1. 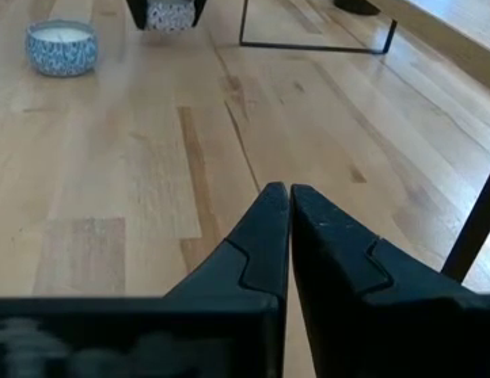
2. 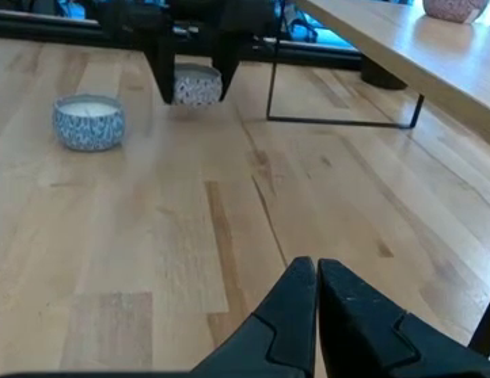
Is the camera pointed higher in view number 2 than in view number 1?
yes

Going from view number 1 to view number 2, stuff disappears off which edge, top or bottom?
bottom

